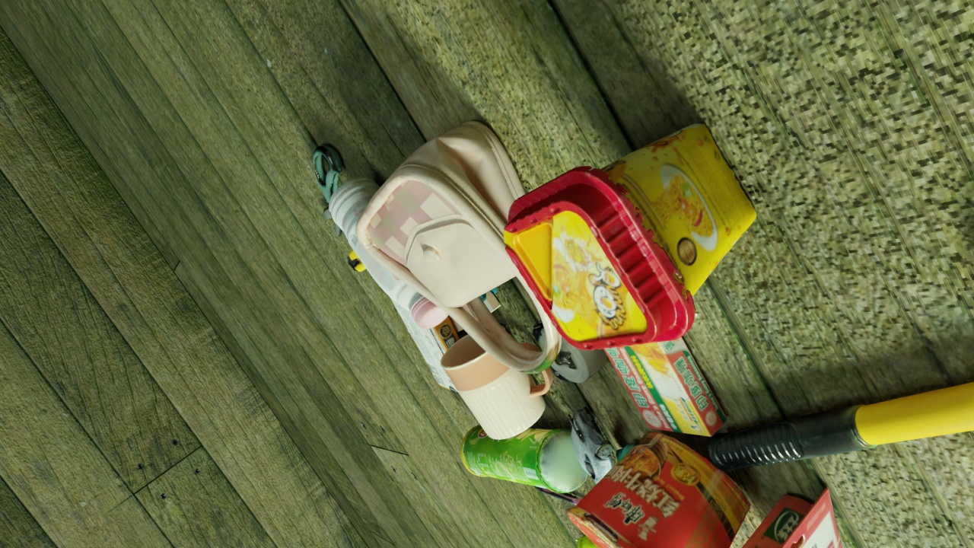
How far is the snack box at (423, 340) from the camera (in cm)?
86.1
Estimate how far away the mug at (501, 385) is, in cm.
79.0
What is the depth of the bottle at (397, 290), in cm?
78.6
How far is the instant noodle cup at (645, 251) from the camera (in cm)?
44.5
